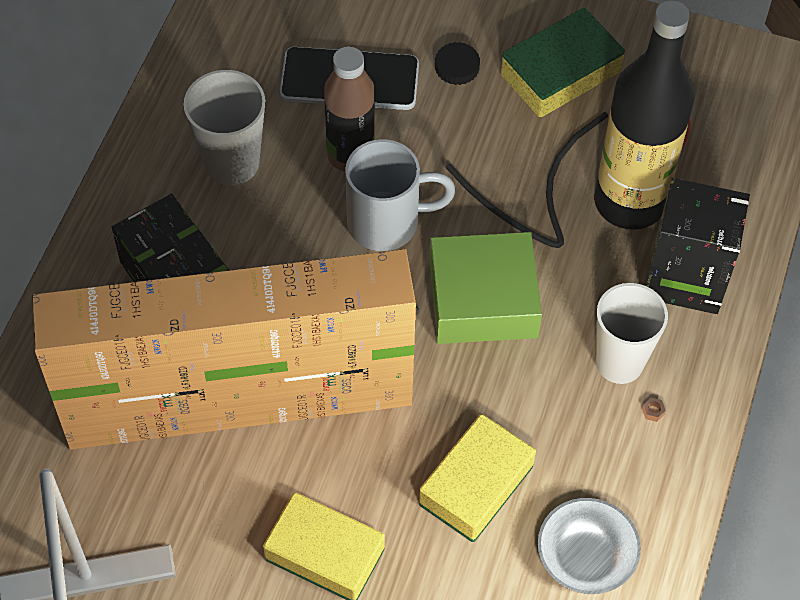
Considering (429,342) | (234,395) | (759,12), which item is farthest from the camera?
(759,12)

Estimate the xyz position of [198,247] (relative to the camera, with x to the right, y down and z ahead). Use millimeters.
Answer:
(-197, -51, 1698)

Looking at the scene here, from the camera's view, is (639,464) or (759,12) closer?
(639,464)

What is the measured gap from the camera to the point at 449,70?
1.88 meters

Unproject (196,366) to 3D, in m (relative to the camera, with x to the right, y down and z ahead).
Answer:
(-0.183, 0.060, 1.560)

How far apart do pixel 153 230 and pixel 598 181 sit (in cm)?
45.5

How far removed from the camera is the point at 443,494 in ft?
5.27

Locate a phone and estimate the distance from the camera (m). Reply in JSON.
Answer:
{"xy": [381, 67], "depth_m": 1.889}

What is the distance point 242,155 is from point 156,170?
0.11 meters

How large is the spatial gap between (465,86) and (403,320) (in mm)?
431

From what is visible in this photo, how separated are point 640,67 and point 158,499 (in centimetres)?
60.7

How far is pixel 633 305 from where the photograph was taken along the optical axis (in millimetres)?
1674

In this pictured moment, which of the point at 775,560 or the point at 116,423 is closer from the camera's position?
the point at 116,423

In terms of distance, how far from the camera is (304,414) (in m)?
1.68

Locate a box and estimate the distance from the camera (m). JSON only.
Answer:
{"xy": [697, 245], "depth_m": 1.652}

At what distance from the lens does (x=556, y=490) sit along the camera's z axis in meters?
1.65

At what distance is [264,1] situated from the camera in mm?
1944

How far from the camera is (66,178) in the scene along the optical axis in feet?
8.46

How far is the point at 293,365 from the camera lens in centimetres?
158.6
